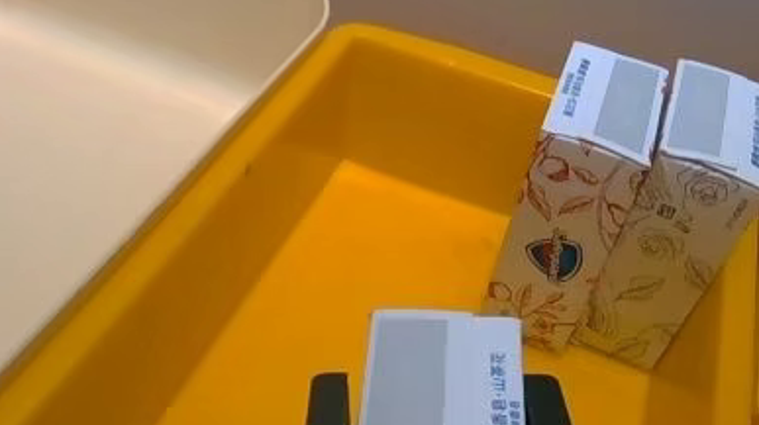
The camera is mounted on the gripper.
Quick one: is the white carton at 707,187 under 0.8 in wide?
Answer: No.
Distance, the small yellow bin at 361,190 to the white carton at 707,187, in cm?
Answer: 16.3
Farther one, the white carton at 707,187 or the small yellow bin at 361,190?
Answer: small yellow bin
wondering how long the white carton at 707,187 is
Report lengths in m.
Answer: 0.111
